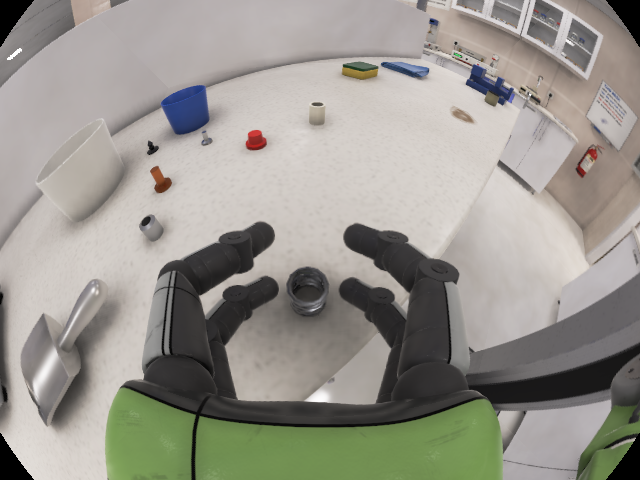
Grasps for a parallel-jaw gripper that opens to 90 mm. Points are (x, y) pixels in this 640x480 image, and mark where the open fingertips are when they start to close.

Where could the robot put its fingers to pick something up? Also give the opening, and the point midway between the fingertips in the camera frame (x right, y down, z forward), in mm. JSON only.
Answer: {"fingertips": [[249, 156], [262, 132]], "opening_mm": 57, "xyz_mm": [-81, -123, 261]}

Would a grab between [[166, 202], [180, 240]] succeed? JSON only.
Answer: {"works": false, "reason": "misses"}

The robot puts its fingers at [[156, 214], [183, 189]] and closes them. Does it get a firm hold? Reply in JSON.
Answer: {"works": false, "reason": "misses"}

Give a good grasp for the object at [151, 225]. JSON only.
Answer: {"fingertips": [[139, 245], [168, 217]]}

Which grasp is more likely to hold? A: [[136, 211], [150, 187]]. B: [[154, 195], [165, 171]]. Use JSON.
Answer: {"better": "B", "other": "finger_hits_object"}

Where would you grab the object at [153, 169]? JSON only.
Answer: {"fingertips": [[144, 196], [179, 169]]}

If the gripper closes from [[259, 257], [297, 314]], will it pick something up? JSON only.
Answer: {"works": false, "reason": "finger_hits_object"}

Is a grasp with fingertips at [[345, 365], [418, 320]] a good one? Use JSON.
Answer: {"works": false, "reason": "misses"}

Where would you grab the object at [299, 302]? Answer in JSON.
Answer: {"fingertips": [[274, 297], [342, 296]]}

